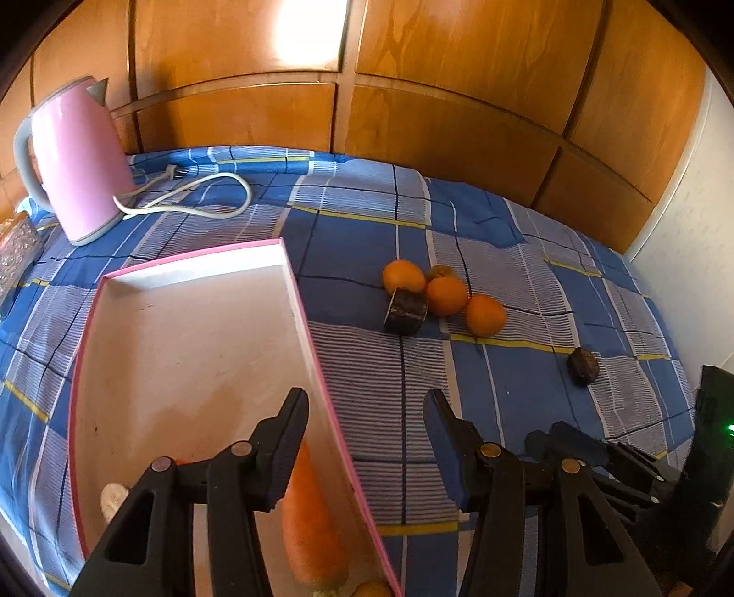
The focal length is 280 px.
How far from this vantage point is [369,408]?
0.19m

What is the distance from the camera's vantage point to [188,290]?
0.22 metres

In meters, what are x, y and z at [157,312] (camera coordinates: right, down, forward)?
(-0.181, -0.007, 0.199)

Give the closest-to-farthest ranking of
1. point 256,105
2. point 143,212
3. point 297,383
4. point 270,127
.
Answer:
point 297,383 < point 143,212 < point 256,105 < point 270,127

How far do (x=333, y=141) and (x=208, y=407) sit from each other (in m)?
0.41

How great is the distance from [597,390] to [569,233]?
0.32 meters

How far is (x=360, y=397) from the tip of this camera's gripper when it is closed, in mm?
64

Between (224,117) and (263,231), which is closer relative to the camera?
(263,231)

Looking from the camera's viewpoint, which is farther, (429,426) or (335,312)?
(335,312)

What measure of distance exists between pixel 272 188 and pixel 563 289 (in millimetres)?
418

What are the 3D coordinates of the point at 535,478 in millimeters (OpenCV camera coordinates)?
(52, 48, 65)

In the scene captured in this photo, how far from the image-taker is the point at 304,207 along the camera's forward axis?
32.0 cm

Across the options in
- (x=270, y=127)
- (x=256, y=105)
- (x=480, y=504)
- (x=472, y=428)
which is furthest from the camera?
(x=270, y=127)

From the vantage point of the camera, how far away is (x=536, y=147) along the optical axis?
1.165 feet

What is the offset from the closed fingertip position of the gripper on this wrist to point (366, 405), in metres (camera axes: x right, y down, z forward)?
(0.002, 0.024, 0.058)

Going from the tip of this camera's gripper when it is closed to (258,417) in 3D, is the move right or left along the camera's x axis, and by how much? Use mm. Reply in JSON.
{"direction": "left", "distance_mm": 69}

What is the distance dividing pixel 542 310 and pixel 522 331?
0.199 ft

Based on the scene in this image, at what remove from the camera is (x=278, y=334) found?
208 millimetres

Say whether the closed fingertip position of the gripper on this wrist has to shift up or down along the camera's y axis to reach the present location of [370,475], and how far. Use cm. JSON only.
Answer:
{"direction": "down", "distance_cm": 6.2}

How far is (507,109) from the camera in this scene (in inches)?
12.32

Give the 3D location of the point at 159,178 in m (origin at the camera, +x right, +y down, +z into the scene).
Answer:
(-0.343, -0.236, 0.334)

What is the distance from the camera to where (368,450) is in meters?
0.17

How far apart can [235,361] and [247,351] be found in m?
0.01

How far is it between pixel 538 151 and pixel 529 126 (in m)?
0.05

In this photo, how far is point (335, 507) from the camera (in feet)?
0.46

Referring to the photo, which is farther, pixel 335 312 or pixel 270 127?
pixel 270 127

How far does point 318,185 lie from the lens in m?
0.34
